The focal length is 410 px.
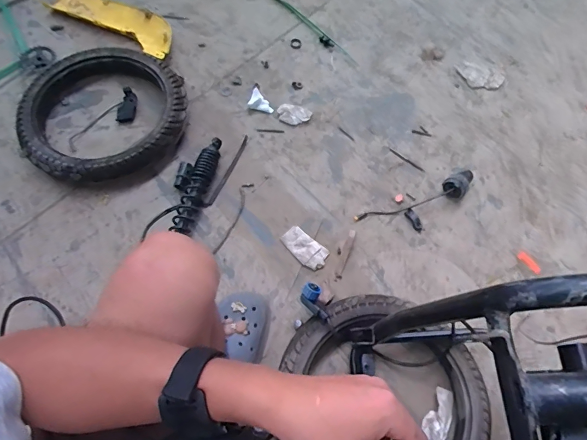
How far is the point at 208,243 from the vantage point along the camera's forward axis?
0.856 m

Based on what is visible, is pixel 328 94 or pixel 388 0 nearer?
pixel 328 94

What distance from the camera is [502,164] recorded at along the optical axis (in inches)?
37.92

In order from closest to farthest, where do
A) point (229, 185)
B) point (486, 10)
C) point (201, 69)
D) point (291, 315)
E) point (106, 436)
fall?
point (106, 436), point (291, 315), point (229, 185), point (201, 69), point (486, 10)

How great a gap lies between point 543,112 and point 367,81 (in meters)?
0.445

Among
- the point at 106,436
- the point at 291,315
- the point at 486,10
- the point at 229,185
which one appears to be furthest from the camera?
the point at 486,10

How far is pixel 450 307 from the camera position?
19.72 inches

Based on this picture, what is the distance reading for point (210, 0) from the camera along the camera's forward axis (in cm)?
114.4

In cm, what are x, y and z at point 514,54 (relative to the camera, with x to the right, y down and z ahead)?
(58.8, -44.1, 110.0)

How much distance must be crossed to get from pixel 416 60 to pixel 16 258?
1.026 meters

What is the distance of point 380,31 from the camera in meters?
1.114

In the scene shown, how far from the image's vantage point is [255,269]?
2.776ft

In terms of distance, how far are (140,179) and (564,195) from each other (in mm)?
951

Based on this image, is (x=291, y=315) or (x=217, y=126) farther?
(x=217, y=126)

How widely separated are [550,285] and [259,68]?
2.766ft

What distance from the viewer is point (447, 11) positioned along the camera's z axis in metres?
1.149

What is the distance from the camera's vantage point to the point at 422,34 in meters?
1.097

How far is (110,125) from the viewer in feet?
3.046

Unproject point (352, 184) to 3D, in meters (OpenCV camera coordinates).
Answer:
(0.134, -0.080, 0.940)

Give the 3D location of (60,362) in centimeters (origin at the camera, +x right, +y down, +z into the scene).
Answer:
(-17.6, 10.8, 31.2)

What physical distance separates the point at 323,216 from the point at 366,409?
0.628 meters

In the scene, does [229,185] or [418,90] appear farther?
[418,90]

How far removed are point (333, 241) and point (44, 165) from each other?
609 millimetres
